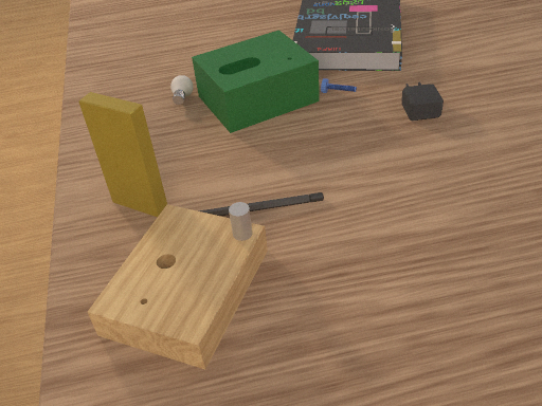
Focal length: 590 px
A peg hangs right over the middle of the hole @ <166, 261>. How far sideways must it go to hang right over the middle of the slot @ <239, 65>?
240 mm
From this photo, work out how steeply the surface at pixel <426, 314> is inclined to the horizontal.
0 degrees
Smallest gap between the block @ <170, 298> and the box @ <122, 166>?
19 mm
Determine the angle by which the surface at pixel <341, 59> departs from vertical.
0 degrees
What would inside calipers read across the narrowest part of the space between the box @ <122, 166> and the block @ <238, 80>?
114 mm
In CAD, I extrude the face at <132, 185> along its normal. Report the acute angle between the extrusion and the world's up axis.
90 degrees
